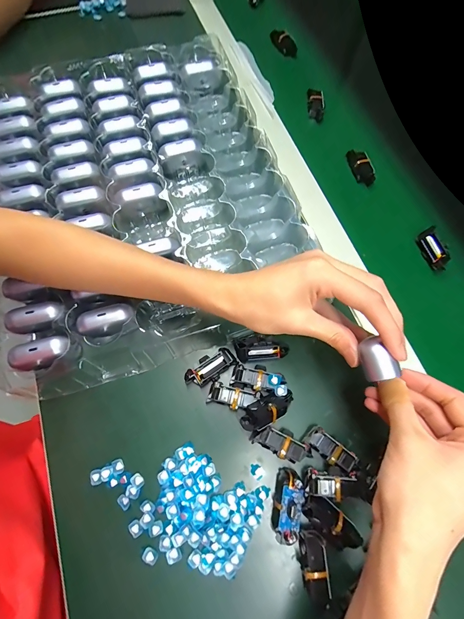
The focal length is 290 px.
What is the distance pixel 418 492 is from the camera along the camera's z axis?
184 mm

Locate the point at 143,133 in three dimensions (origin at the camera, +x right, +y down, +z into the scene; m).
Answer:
(-0.115, -0.228, 0.376)

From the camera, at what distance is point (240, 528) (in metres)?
0.259

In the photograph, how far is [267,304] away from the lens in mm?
225

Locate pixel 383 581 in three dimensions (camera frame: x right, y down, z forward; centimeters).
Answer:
(9.2, 16.5, 17.6)

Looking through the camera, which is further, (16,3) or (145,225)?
(16,3)

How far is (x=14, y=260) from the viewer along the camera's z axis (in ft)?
0.809

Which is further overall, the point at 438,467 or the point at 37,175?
the point at 37,175

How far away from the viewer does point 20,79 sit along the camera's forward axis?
40.0 cm

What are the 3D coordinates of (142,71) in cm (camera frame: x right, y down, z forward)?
(-13.0, -34.5, 42.1)

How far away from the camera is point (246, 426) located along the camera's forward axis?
0.269 metres

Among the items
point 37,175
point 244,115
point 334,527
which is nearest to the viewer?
point 334,527

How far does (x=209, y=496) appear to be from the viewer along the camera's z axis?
266 mm

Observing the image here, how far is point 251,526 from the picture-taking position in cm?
26.1

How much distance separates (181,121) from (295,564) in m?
0.509

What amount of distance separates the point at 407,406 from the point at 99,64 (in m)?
0.560

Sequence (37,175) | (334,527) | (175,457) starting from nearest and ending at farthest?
(334,527) → (175,457) → (37,175)

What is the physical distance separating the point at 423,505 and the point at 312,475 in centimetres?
10.1

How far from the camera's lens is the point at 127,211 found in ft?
1.167

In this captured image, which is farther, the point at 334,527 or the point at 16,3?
the point at 16,3

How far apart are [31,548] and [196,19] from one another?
78.3 centimetres

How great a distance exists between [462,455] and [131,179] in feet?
1.370

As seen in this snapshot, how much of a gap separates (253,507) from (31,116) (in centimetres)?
53.5
